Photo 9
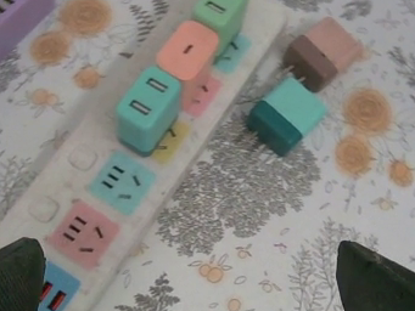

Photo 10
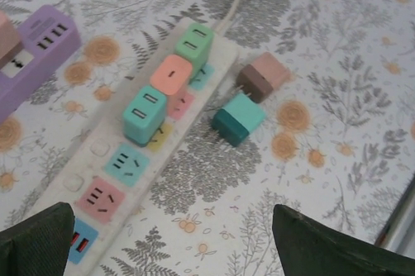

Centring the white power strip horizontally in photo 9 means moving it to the right.
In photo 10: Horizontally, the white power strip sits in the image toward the left.
